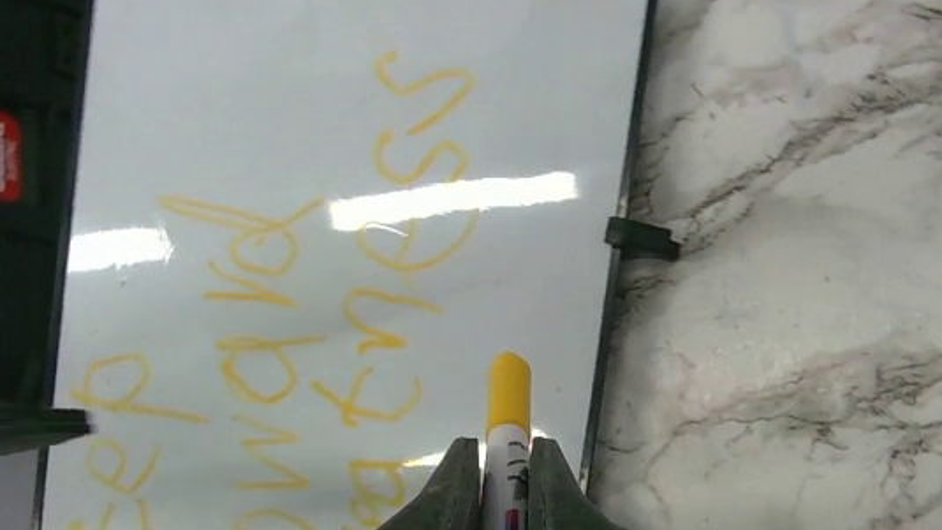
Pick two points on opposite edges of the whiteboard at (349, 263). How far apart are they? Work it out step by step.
Real size ≈ 28.7 cm
Edge pixels: (71, 235), (604, 289)
Size in the image = √((604 − 71)² + (289 − 235)²) = 536 px
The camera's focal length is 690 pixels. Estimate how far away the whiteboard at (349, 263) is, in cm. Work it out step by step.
Distance = focal length × real size / size in the image = 690 × 28.7 / 536 = 36.9 cm
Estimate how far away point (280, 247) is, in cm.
35.7
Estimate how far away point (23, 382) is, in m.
0.543
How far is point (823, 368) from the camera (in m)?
0.308
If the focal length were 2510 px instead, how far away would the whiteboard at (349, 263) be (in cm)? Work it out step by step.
Distance = focal length × real size / size in the image = 2510 × 28.7 / 536 = 134.4 cm
